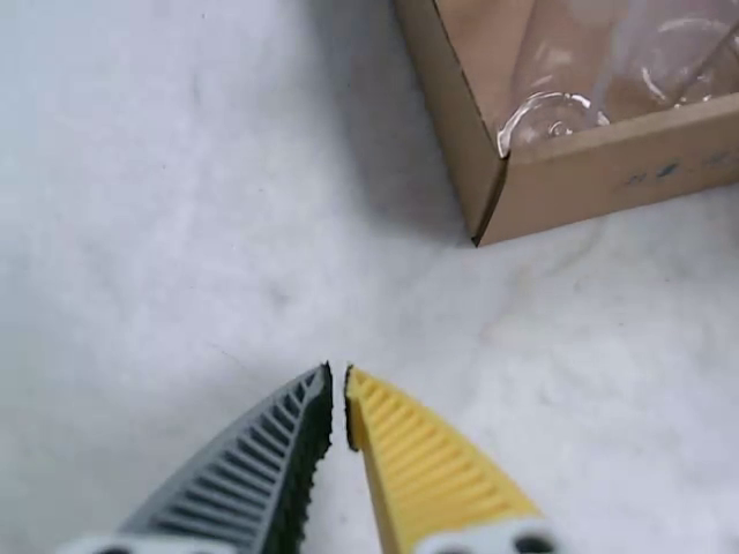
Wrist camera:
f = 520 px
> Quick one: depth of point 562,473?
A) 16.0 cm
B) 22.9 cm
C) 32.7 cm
A)
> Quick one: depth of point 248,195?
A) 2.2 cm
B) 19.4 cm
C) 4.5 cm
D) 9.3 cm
B)
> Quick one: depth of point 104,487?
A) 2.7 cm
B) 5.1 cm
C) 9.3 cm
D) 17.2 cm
D)
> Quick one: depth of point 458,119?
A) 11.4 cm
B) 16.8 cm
B)
